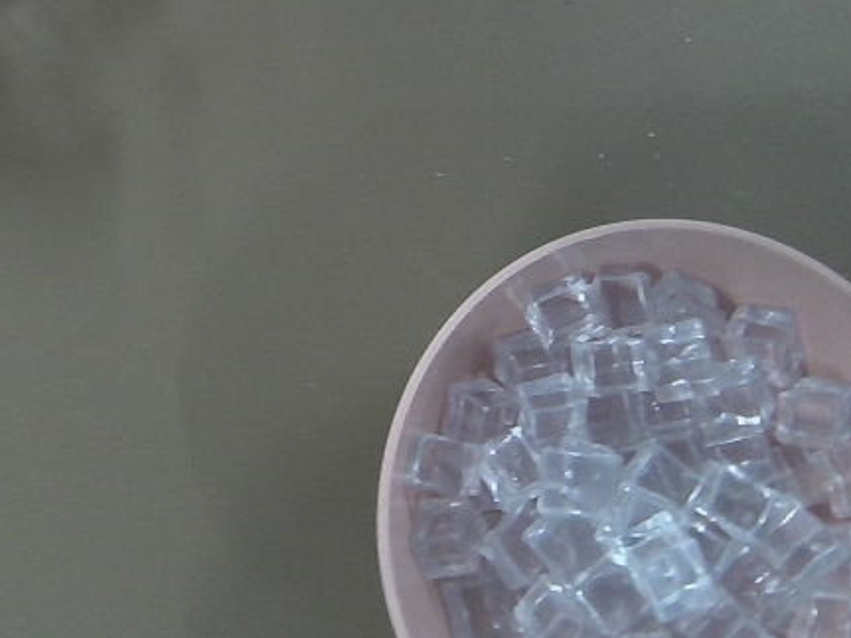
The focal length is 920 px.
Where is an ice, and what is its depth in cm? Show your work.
Position in the image: (818, 409)
Edges: (818, 380), (818, 447)
Size in the image = 447 - 380 = 67 px
Real size ~ 2.5 cm
Distance = focal length * real size / size in the image = 920 * 2.5 / 67 = 34.3 cm
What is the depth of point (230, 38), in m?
0.434
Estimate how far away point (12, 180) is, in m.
0.422
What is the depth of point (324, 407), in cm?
40.2
